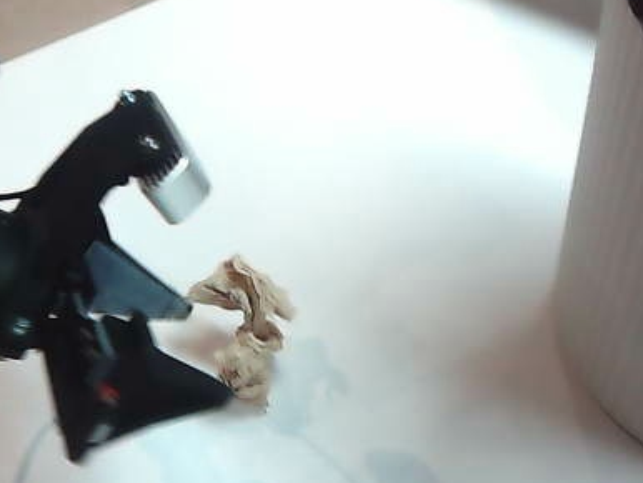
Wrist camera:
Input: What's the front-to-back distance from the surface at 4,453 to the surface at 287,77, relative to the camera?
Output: 25.0 centimetres
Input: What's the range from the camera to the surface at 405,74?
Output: 64.1 centimetres
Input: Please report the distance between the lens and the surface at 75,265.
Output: 30.9 centimetres
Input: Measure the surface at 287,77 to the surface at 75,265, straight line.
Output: 37.6 centimetres
